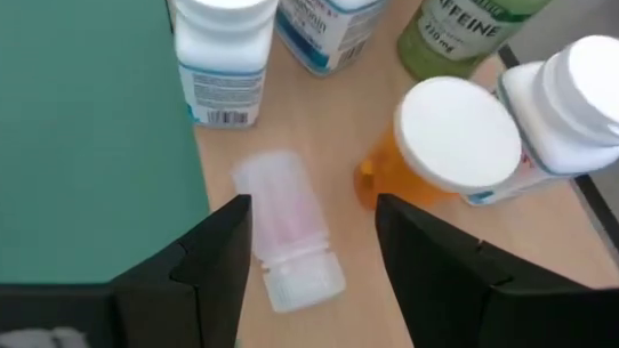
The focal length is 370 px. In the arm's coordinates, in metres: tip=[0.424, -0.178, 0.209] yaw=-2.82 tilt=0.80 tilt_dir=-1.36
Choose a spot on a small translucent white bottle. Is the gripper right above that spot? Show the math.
Small translucent white bottle: pixel (303, 277)
Spot straight below the gripper: (285, 245)
Offset right in the picture ≈ 0.008 m
Offset up in the picture ≈ -0.013 m
Picture right, in the arm's axes = (cos(yaw), sin(yaw)) = (cos(-2.82), sin(-2.82)) = (-0.949, -0.316)
Picture up, in the arm's axes = (-sin(yaw), cos(yaw)) = (0.316, -0.949)
Move = offset right * picture right + offset up * picture up = 0.008 * (-0.949, -0.316) + (-0.013) * (0.316, -0.949) = (-0.012, 0.010) m
Target = tip + move = (0.424, -0.178) + (-0.012, 0.010) = (0.412, -0.168) m
Distance to move = sqrt((-0.012)^2 + 0.010^2) = 0.016 m
Lined up (within 0.02 m)? 0.016 < 0.02, so yes
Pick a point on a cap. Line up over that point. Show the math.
Cap: pixel (455, 129)
Spot straight below the gripper: (285, 245)
Offset right in the picture ≈ 0.052 m
Offset up in the picture ≈ 0.031 m
Picture right, in the arm's axes = (cos(yaw), sin(yaw)) = (cos(-2.82), sin(-2.82)) = (-0.949, -0.316)
Picture up, in the arm's axes = (-sin(yaw), cos(yaw)) = (0.316, -0.949)
Move = offset right * picture right + offset up * picture up = 0.052 * (-0.949, -0.316) + 0.031 * (0.316, -0.949) = (-0.040, -0.046) m
Target = tip + move = (0.424, -0.178) + (-0.040, -0.046) = (0.384, -0.224) m
Distance to move = sqrt((-0.040)^2 + (-0.046)^2) = 0.061 m
Lined up to begin with (within 0.02 m)? 0.061 >= 0.02, so no
